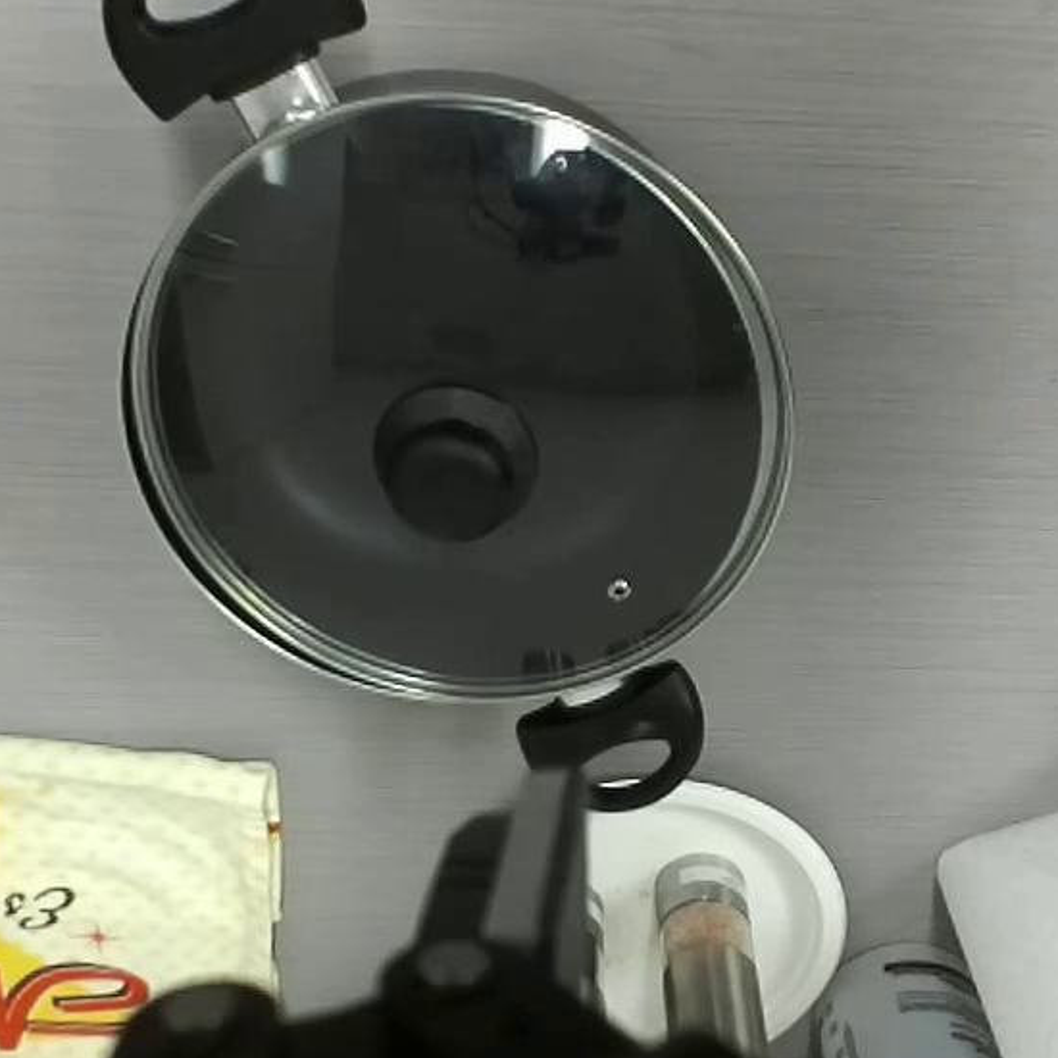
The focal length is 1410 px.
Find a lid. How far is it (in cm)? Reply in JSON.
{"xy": [456, 366], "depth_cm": 53.0}
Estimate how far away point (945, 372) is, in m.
0.65
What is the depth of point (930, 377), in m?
0.65
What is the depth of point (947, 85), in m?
0.58
